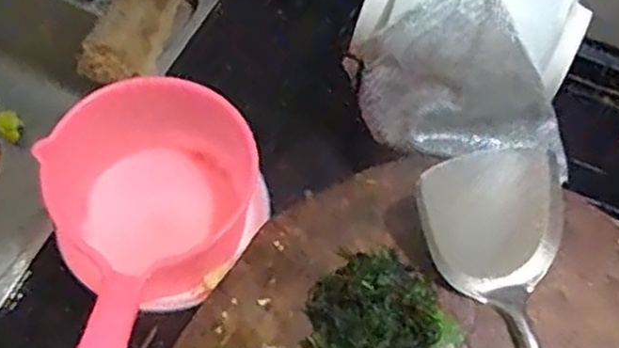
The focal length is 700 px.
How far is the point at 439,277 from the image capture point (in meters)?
0.53

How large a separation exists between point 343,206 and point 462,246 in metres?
0.10

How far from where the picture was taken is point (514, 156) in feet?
1.79

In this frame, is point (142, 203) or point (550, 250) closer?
point (550, 250)

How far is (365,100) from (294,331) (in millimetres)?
222

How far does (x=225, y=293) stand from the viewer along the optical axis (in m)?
0.53

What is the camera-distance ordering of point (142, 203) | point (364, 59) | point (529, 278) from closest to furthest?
1. point (529, 278)
2. point (364, 59)
3. point (142, 203)

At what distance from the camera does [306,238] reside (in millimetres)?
560

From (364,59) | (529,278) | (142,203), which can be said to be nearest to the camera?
(529,278)

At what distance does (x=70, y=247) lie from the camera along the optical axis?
0.60m

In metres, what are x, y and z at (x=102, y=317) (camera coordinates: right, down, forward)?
(-0.146, 0.101, 0.475)

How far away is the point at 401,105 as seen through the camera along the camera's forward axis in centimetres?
61.3

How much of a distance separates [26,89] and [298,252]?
0.57 metres

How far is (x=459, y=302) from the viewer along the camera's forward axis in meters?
0.53

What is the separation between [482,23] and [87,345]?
0.38 metres

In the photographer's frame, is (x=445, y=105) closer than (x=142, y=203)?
Yes

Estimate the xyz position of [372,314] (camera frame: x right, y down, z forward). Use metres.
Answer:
(0.043, 0.099, 0.486)

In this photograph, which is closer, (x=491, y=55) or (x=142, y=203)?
(x=491, y=55)

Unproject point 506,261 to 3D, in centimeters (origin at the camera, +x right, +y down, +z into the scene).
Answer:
(14.9, 6.8, 54.2)

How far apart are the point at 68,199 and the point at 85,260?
0.196 feet

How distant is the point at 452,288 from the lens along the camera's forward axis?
0.53 metres

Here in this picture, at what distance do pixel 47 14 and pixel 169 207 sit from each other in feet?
1.07

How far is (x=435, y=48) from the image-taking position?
58.1 cm
